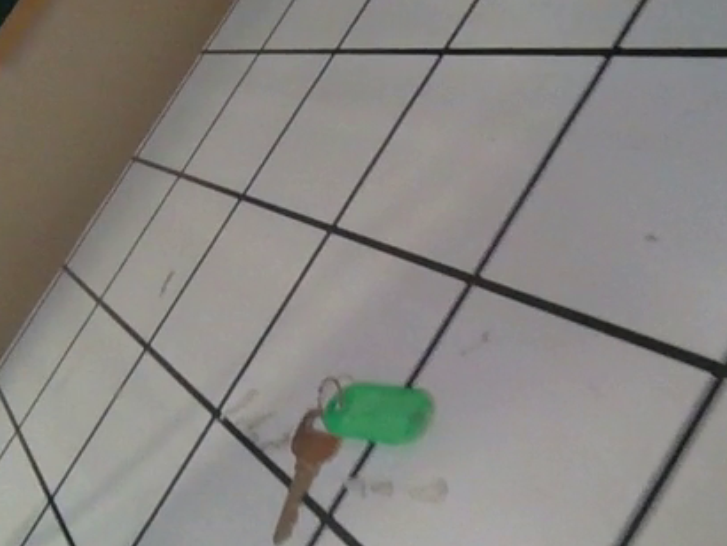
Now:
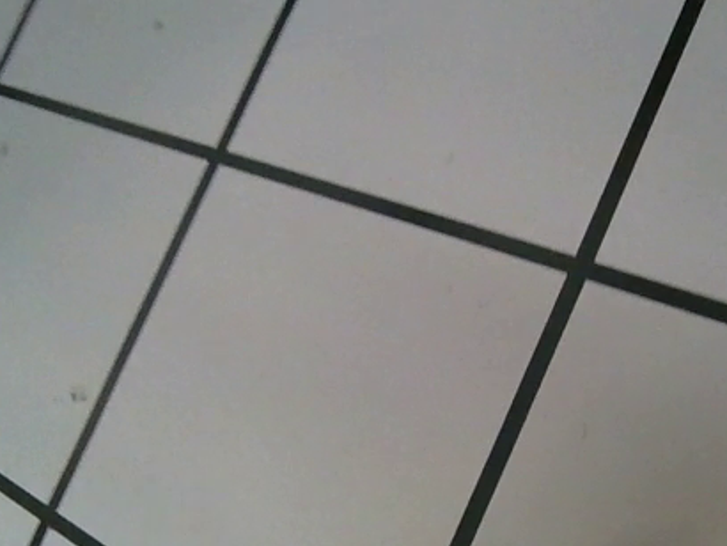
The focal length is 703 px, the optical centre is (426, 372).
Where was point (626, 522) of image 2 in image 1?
out of view
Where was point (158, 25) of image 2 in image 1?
[651, 237]
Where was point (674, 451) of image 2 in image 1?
out of view
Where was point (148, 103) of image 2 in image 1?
[640, 310]
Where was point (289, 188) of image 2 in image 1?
out of view
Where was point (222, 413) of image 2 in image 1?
out of view
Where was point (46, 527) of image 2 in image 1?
out of view
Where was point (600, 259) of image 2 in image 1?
out of view
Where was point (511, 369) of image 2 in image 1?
out of view
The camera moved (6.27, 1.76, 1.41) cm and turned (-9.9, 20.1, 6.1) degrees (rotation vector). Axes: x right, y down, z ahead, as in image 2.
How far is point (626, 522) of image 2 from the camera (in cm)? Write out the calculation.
Match in image 1: out of view, so can't triangulate
Depth ≈ 12.6 cm
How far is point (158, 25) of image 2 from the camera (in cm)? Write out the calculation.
Match in image 1: (651, 237)
Lens distortion: small
Corrected for the turn = (651, 237) rotated by (9.9, -20.1, -6.1) degrees = (380, 103)
Shift in x = 380 − 158 = 222 px
Pixels from centre = 380 − 426 = -46 px
Depth = (focal length × move right − pixels from centre × move ahead) ÷ shift = (703 × 6.27 − (-46) × 1.41) ÷ 222 = (4407.81 − (-64.86)) ÷ 222 = 4472.67 ÷ 222 = 20.1 cm
